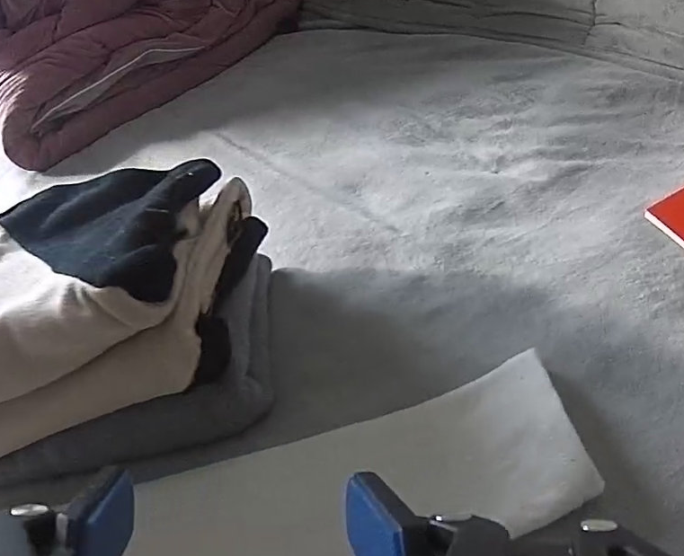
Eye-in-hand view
<question>Does the point at (237, 163) appear closer to the camera than the point at (288, 545) in this picture?</question>
<answer>No.</answer>
<question>For the log: distance between the point at (3, 319) and the point at (184, 481)? Tell me briefly.</question>
<answer>Close to 11.4 cm.</answer>
<question>Check whether the distance from the camera to the point at (271, 332) exceeds 60 cm.</question>
<answer>No.</answer>
